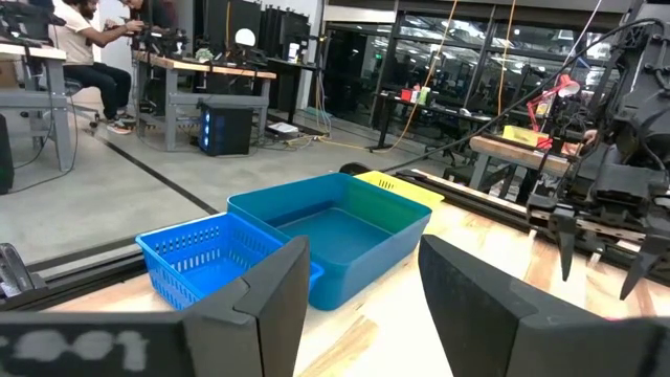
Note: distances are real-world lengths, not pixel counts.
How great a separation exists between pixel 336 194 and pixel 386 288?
0.762 ft

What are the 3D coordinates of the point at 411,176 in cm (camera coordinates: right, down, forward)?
(18.9, -3.8, 86.3)

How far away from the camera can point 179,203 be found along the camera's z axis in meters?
2.33

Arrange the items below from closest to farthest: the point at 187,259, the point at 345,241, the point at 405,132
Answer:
the point at 187,259 → the point at 345,241 → the point at 405,132

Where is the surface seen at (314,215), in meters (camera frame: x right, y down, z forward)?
(-0.039, 0.040, 0.581)

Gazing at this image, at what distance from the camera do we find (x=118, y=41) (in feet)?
11.11

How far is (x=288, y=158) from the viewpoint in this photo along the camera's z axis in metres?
3.72

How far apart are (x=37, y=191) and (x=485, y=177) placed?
2.78m

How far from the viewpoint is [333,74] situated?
5.21 meters

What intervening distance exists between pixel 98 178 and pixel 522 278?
2801 millimetres

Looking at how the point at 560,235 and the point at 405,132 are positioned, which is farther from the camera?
the point at 405,132

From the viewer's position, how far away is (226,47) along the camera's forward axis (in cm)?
343.5

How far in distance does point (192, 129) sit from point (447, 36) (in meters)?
3.32

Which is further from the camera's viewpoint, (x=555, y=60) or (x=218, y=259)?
(x=555, y=60)

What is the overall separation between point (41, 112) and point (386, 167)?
3.21 meters

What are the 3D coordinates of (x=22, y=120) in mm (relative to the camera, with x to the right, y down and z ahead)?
(-2375, -533, 2532)

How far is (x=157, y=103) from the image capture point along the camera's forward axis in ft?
10.91

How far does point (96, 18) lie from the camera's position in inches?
122.36

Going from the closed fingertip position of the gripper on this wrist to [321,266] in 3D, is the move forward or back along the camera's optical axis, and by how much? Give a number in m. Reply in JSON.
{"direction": "forward", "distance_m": 0.227}

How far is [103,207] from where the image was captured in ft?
6.80

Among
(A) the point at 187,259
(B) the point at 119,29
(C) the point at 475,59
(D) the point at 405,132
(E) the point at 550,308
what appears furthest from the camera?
(D) the point at 405,132

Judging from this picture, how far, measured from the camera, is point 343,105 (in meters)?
5.21

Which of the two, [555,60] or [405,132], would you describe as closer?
[555,60]

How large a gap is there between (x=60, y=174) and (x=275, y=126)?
7.867 ft

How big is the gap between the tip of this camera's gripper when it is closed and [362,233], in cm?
45.0

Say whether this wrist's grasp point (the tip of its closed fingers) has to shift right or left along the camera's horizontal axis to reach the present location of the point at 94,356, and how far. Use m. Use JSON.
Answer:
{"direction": "left", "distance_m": 0.036}

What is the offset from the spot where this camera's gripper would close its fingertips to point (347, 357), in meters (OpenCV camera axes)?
(-0.001, 0.134, 0.203)
